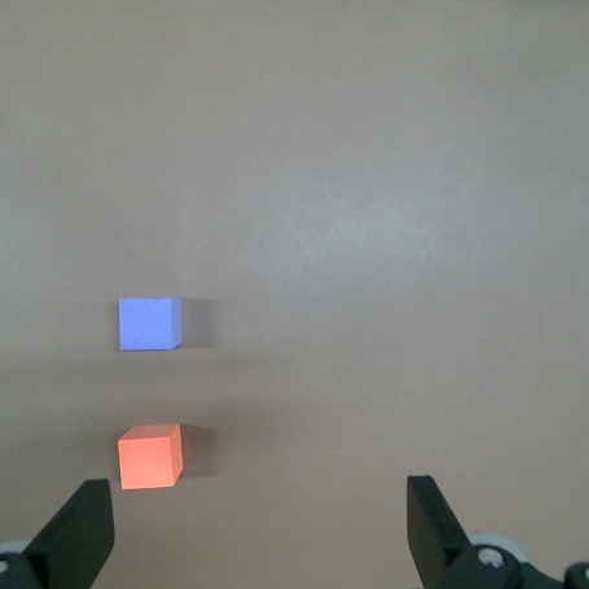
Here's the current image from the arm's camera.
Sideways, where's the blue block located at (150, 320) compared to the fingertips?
Left 150 mm
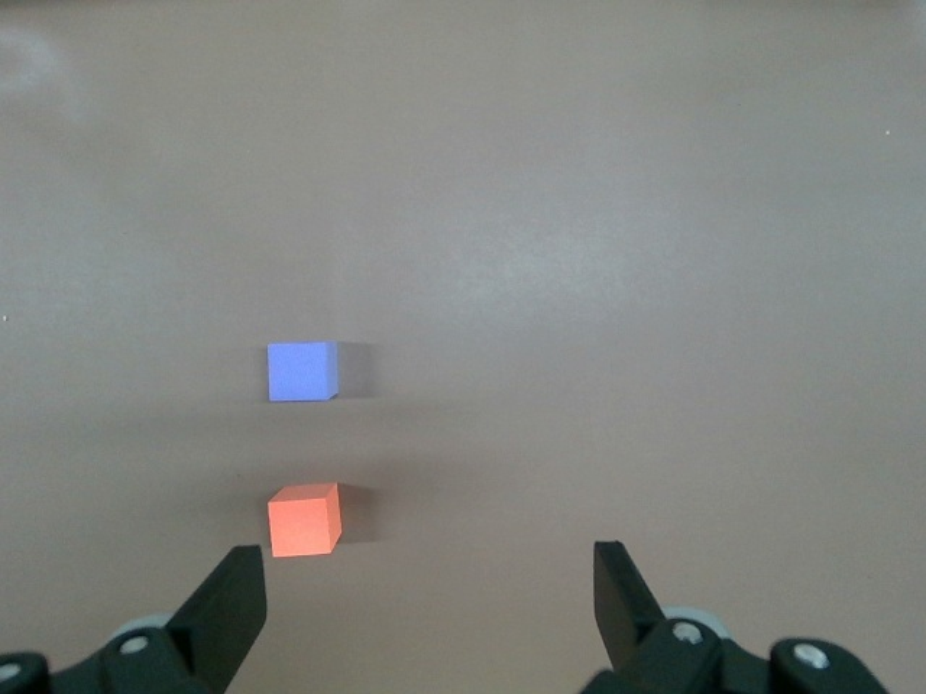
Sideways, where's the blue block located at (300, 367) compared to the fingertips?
Left 157 mm
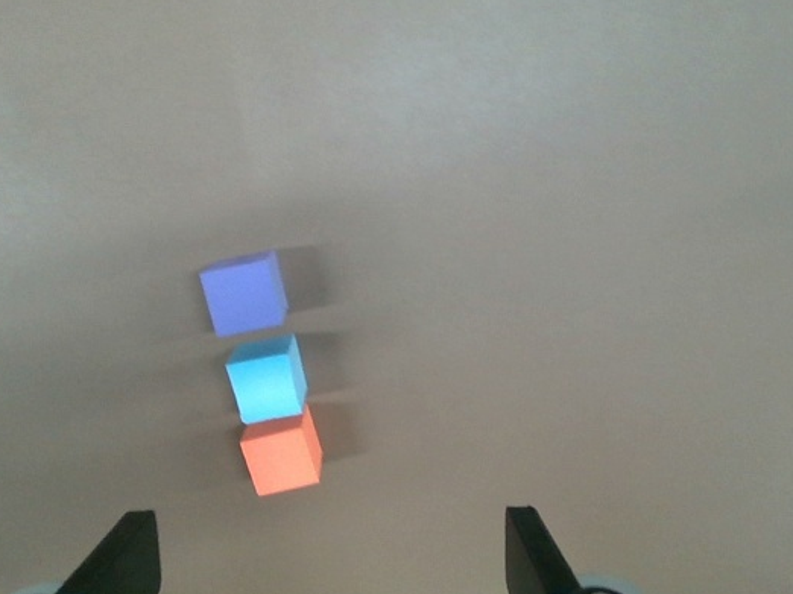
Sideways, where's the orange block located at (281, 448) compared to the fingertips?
Left 72 mm
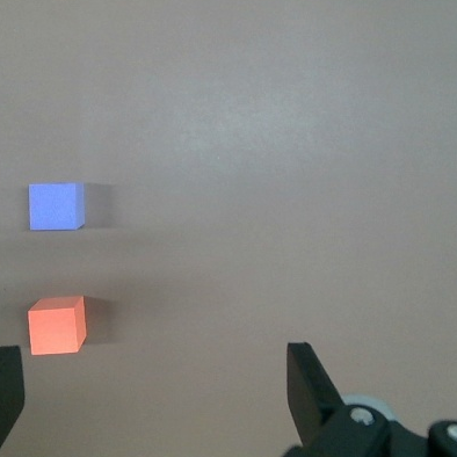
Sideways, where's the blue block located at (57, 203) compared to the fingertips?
Left 150 mm
